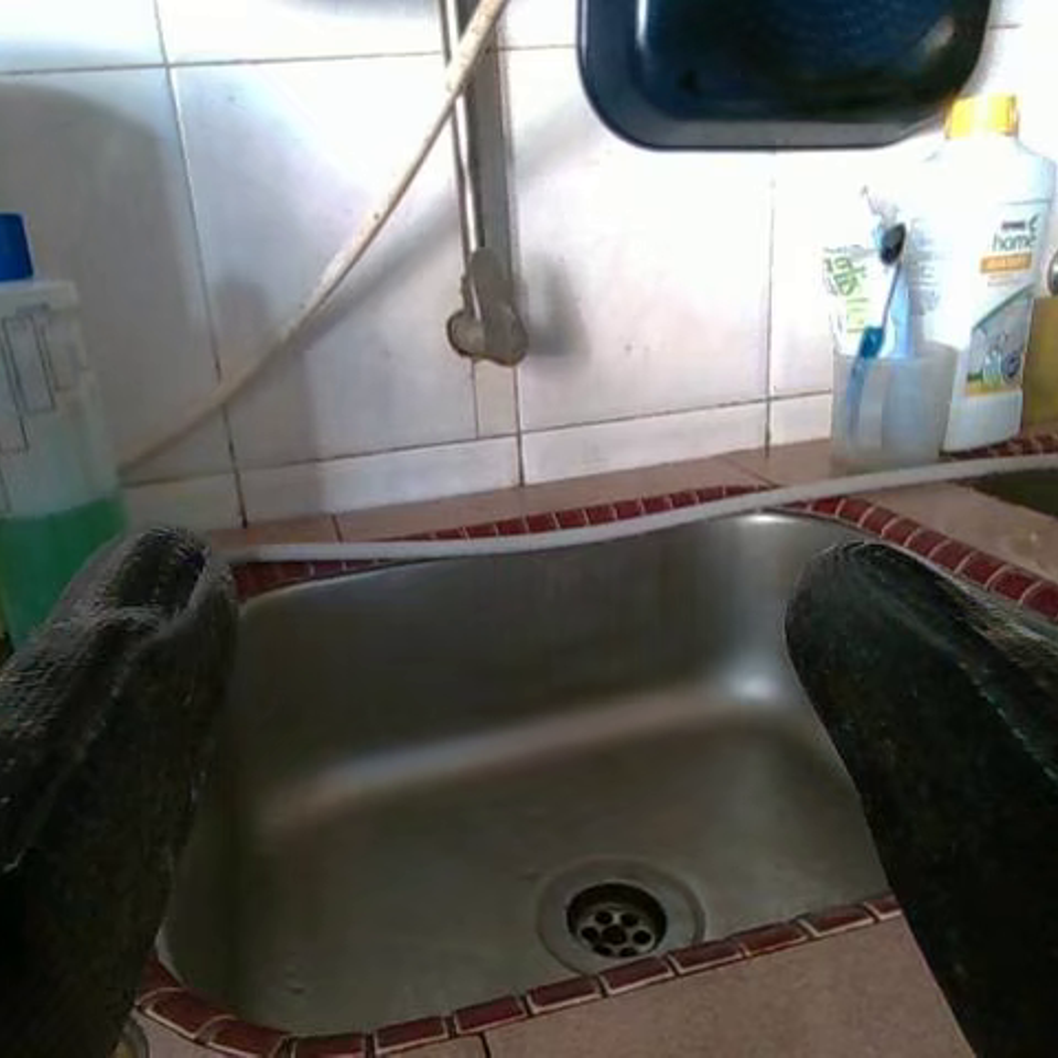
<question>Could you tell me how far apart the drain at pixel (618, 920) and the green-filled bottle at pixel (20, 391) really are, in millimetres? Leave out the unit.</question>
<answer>373</answer>
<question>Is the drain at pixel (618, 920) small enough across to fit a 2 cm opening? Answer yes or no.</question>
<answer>no</answer>
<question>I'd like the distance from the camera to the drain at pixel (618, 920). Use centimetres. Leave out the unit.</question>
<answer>44.9</answer>
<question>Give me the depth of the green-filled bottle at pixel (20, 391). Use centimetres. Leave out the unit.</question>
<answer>33.9</answer>
